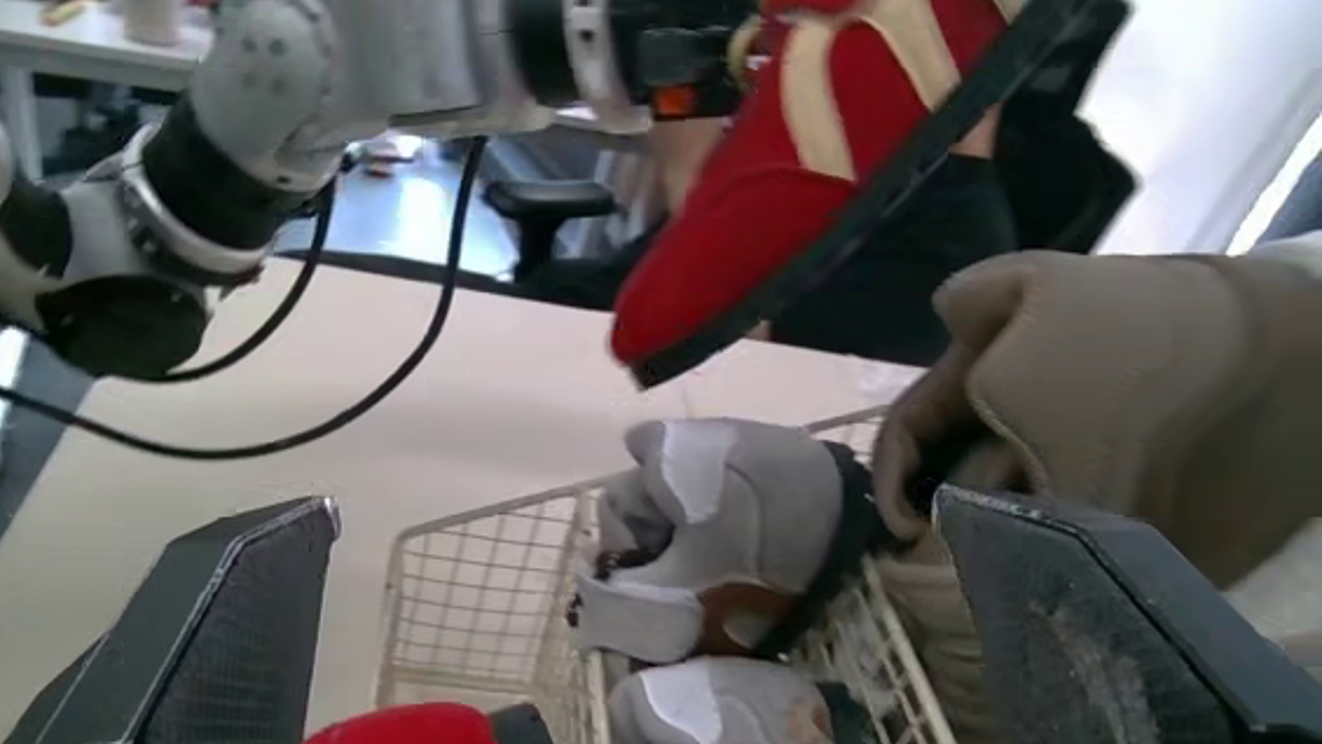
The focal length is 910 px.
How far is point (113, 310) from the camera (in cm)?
35.2
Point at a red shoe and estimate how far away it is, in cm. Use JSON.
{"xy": [904, 24], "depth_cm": 20.2}
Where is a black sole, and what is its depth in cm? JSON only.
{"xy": [1058, 5], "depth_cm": 19.3}
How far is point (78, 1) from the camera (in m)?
1.150
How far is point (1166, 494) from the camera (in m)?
0.191
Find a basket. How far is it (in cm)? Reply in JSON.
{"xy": [504, 618], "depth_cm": 46.0}
